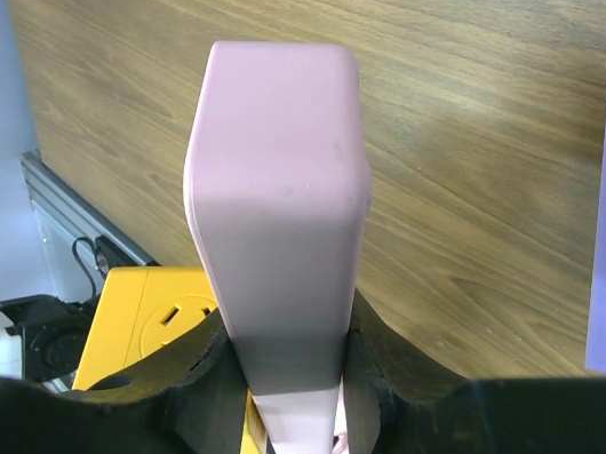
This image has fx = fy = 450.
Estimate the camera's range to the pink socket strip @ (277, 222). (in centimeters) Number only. 7.5
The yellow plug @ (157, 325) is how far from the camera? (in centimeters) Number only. 15.6
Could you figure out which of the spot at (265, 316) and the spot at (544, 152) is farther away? spot at (544, 152)
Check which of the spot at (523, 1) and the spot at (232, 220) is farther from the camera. spot at (523, 1)
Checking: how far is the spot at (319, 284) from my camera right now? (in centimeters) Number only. 8.9
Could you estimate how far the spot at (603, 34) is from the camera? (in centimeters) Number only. 16.4
